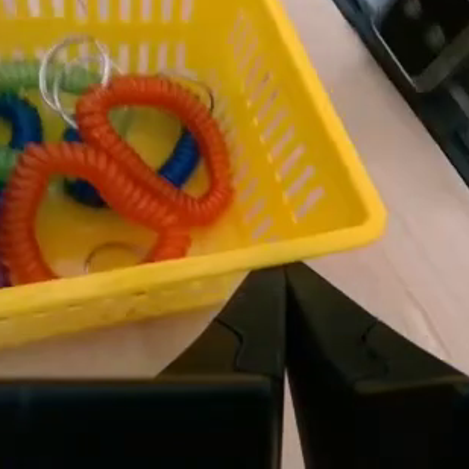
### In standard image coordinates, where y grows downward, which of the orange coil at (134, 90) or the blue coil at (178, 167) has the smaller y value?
The orange coil.

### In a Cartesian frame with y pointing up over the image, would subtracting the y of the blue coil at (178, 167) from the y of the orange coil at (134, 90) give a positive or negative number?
Positive.

